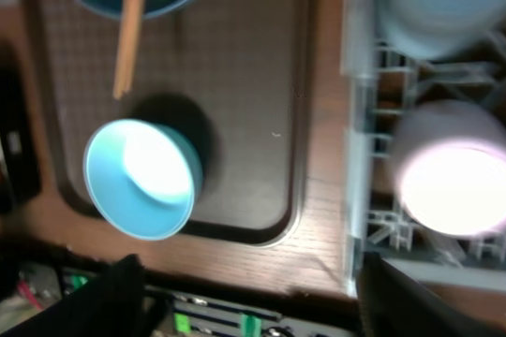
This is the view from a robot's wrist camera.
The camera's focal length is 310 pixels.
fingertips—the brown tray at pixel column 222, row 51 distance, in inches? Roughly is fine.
9 inches
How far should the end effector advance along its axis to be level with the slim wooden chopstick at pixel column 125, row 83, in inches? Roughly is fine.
7 inches
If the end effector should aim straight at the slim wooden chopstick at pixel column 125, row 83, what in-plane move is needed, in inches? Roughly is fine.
4 inches to the left, 1 inch up
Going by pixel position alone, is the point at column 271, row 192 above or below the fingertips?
above
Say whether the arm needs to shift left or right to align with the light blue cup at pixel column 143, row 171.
left
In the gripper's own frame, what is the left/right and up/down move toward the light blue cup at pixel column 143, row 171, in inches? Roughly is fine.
4 inches to the left, then 3 inches down
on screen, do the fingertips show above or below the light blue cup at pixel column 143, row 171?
below
